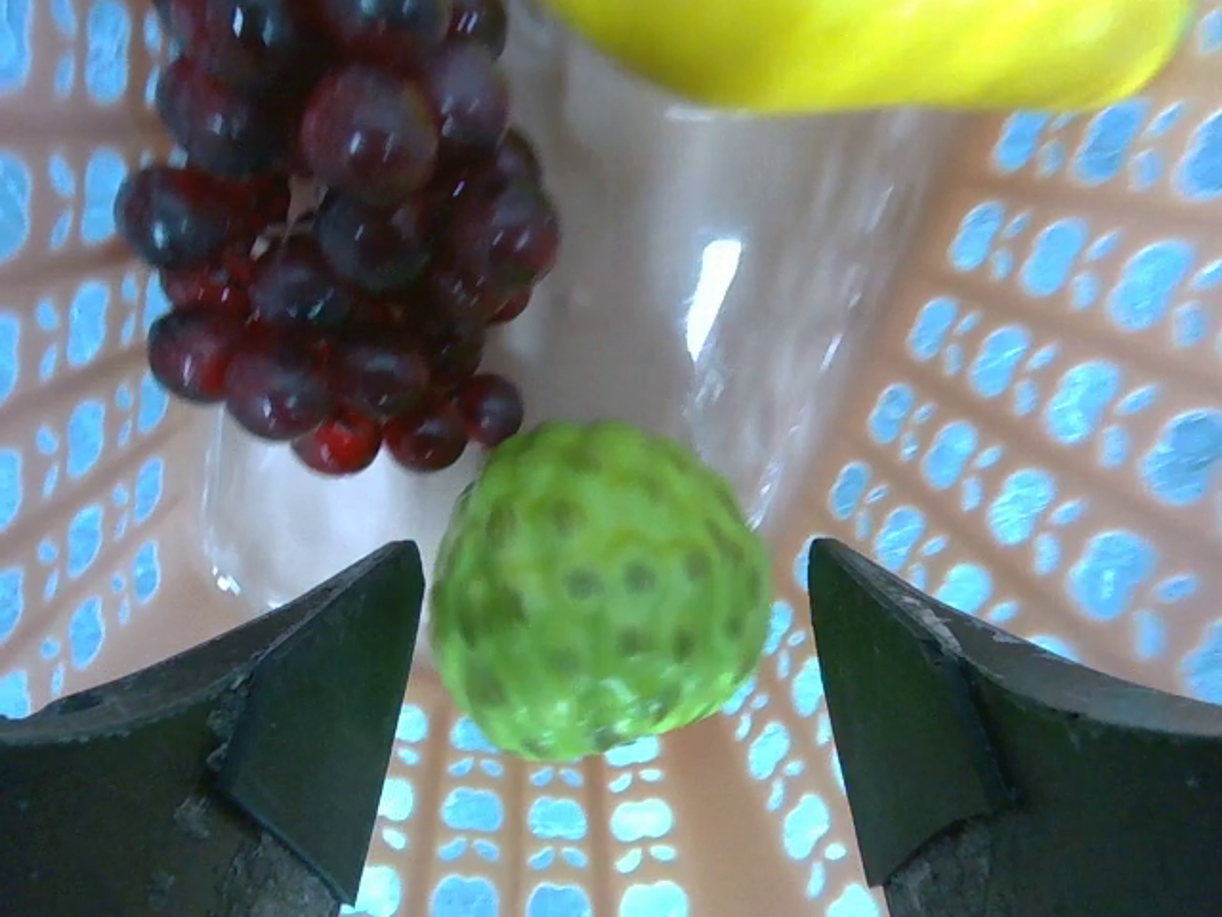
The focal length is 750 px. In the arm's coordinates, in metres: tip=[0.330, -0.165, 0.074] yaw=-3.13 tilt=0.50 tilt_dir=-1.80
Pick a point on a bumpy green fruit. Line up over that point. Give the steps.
Bumpy green fruit: pixel (596, 591)
Where the gripper would land: (610, 553)
Gap right in the picture ≈ -0.004 m
Gap up in the picture ≈ -0.001 m
Picture right, in the arm's axes = (cos(yaw), sin(yaw)) = (cos(-3.13), sin(-3.13)) = (-1.000, -0.012)
Picture up, in the arm's axes = (-sin(yaw), cos(yaw)) = (0.012, -1.000)
Move = gap right × picture right + gap up × picture up = -0.004 × (-1.000, -0.012) + (-0.001) × (0.012, -1.000) = (0.004, 0.001) m
Target = tip + move = (0.330, -0.165) + (0.004, 0.001) = (0.334, -0.164) m
Distance to move = √(0.004² + 0.001²) = 0.004 m
Lined up before moving (within 0.02 m)? 0.004 < 0.02, so yes
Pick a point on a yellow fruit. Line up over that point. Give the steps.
Yellow fruit: pixel (860, 48)
Where the gripper would land: (610, 553)
Gap right in the picture ≈ 0.040 m
Gap up in the picture ≈ 0.090 m
Picture right, in the arm's axes = (cos(yaw), sin(yaw)) = (cos(-3.13), sin(-3.13)) = (-1.000, -0.012)
Picture up, in the arm's axes = (-sin(yaw), cos(yaw)) = (0.012, -1.000)
Move = gap right × picture right + gap up × picture up = 0.040 × (-1.000, -0.012) + 0.090 × (0.012, -1.000) = (-0.039, -0.090) m
Target = tip + move = (0.330, -0.165) + (-0.039, -0.090) = (0.291, -0.255) m
Distance to move = √((-0.039)² + (-0.090)²) = 0.098 m
Lined up before moving (within 0.02 m)? 0.098 ≥ 0.02, so no
